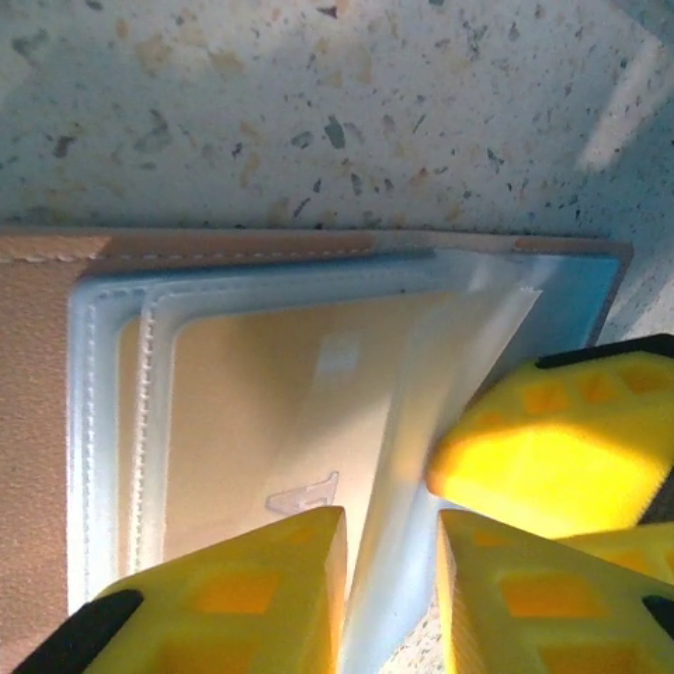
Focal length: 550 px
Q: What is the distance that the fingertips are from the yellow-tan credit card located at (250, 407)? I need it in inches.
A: Something like 1.3 inches.
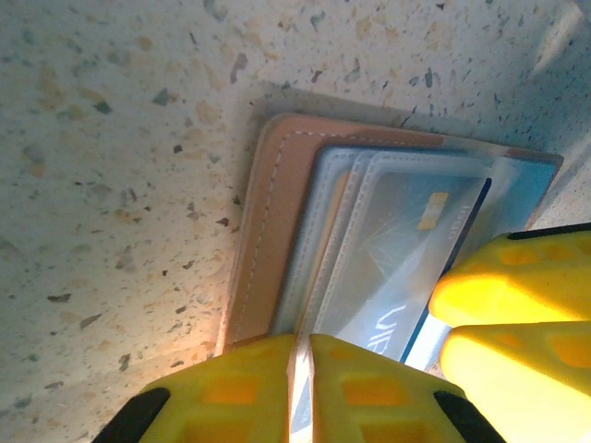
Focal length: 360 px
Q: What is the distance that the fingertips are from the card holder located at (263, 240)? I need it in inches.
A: Something like 1.4 inches.
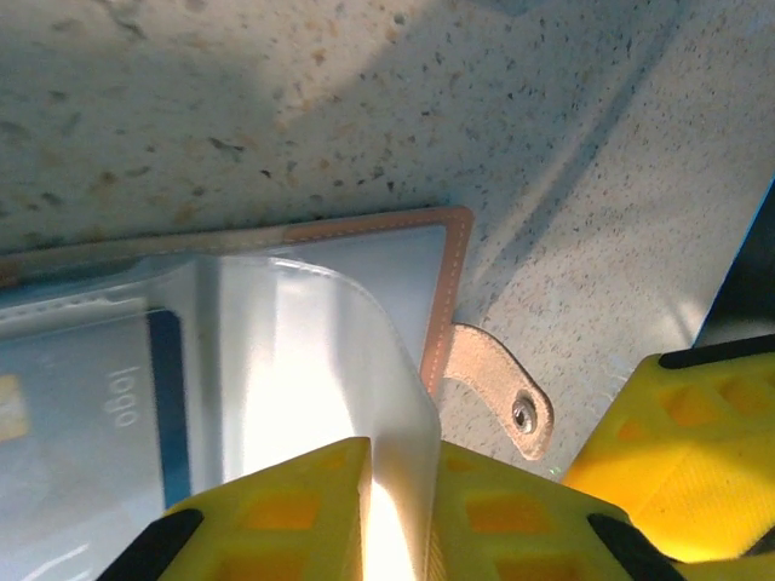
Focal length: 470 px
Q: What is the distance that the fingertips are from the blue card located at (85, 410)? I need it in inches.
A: Something like 2.2 inches.
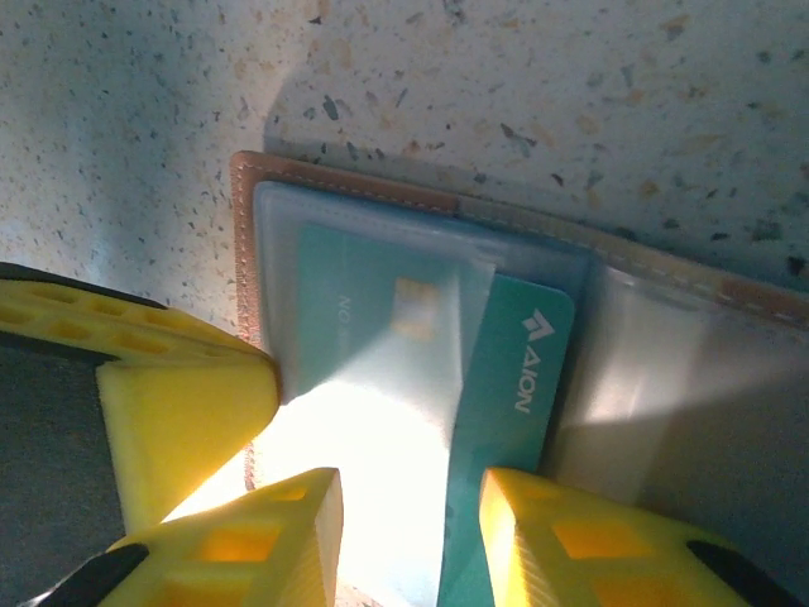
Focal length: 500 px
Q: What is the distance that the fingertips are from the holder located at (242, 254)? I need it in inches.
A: Something like 2.9 inches.
